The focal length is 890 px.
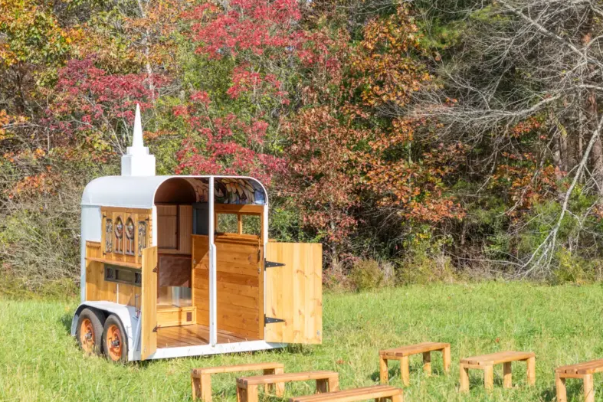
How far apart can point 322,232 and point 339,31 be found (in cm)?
427

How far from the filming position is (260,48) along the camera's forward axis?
17809 mm

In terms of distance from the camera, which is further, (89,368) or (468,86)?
(468,86)

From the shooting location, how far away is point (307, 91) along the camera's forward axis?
1828 centimetres

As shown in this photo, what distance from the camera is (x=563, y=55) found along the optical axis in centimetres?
1742

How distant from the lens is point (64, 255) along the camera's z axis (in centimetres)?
1936

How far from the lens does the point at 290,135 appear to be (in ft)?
59.3

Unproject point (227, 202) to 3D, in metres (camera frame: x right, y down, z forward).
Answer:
(-0.91, 0.02, 11.06)

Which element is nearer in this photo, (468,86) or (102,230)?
(102,230)

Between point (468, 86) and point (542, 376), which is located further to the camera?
point (468, 86)

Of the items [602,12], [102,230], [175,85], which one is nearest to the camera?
[102,230]

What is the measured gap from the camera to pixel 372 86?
62.4ft

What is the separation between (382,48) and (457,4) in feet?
6.10

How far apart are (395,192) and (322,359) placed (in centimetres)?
943

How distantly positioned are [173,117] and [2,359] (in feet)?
33.0

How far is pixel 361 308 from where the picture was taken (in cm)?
1370

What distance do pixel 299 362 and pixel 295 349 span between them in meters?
0.92

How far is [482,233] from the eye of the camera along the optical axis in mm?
20649

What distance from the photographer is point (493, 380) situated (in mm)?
8218

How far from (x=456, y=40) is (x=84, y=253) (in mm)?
10714

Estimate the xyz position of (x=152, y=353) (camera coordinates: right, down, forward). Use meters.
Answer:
(-1.53, 1.56, 9.12)

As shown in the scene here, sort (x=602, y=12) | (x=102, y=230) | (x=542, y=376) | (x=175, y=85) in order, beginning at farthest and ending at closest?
(x=175, y=85), (x=602, y=12), (x=102, y=230), (x=542, y=376)

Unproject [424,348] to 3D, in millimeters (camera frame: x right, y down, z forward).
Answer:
(1169, 1401, 8453)
